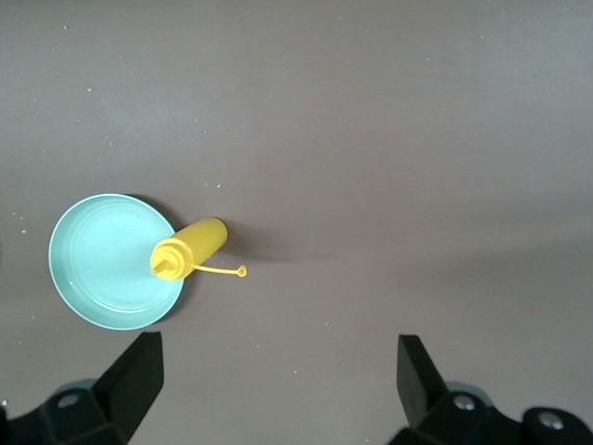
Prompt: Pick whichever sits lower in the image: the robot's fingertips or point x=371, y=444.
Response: point x=371, y=444

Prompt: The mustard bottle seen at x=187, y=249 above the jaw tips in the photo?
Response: yes

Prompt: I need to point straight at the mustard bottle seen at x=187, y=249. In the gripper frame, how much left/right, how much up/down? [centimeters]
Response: left by 12.0 centimeters, then down by 2.7 centimeters

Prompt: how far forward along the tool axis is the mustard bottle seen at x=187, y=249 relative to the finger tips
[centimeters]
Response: 26.9 centimeters

